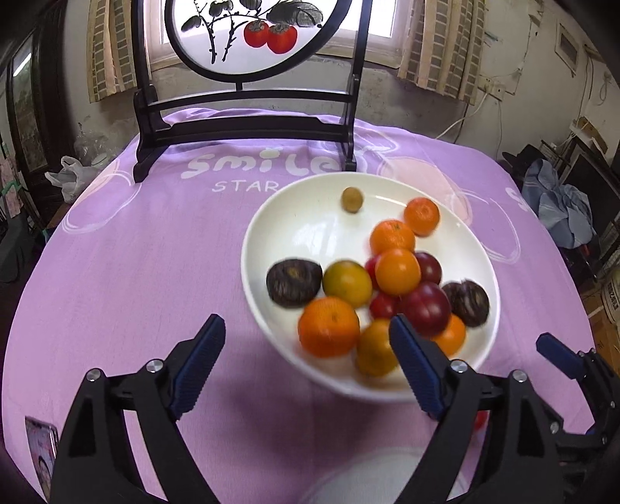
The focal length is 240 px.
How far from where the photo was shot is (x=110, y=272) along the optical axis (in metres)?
0.20

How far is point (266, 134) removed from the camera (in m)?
0.34

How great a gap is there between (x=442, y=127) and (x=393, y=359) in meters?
1.13

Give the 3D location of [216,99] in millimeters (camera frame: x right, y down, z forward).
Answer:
(-137, -238, 287)

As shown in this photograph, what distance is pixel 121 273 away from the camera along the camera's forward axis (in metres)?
0.20

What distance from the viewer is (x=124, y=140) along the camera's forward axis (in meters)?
0.83

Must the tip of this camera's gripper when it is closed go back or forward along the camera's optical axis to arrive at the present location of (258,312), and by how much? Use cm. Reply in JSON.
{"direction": "forward", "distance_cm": 2.6}

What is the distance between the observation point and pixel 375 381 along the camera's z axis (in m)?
0.15

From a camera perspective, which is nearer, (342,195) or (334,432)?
(334,432)

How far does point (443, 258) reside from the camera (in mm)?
241

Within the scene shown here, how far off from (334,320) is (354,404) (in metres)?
0.07

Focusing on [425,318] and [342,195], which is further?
[342,195]

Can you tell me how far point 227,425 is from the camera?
13.4 cm

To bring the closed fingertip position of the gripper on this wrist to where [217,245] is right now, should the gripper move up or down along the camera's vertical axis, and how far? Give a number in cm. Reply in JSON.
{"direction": "up", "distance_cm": 4.4}

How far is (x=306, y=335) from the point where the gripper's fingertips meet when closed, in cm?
2.6

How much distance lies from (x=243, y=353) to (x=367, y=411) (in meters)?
0.11

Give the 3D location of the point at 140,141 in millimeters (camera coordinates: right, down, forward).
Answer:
(-278, -191, 294)

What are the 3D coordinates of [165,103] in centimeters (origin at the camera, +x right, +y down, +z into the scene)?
(-23.0, -24.8, 27.9)

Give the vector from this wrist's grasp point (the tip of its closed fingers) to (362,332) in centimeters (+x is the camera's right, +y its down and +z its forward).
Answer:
(3.9, 1.9, 2.7)

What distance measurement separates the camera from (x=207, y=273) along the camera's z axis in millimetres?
212

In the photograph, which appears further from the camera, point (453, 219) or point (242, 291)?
point (453, 219)

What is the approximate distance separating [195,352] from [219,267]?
14.2 cm

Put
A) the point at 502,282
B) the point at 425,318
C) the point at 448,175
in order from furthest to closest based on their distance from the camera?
the point at 448,175, the point at 502,282, the point at 425,318

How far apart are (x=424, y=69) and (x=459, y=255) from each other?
2.280ft

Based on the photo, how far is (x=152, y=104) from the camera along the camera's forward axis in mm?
275

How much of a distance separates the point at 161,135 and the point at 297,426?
457mm

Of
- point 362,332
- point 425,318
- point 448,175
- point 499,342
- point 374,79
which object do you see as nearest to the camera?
point 425,318
